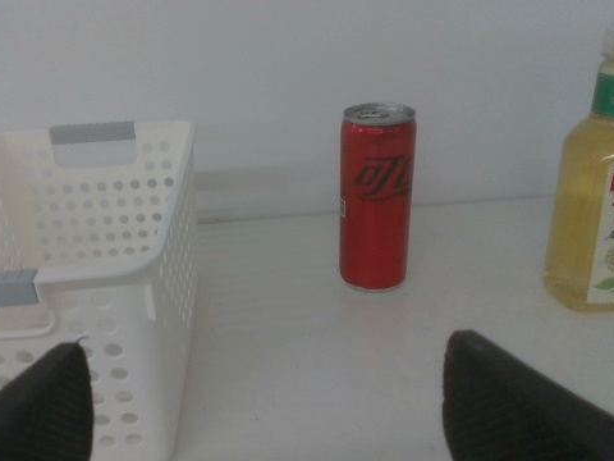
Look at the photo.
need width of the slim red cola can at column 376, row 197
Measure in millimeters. 54
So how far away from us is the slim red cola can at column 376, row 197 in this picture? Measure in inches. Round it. 17
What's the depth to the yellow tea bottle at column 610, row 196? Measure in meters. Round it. 0.39
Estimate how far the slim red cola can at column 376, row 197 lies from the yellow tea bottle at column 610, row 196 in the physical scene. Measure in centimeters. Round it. 15
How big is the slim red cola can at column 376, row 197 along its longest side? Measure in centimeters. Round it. 15
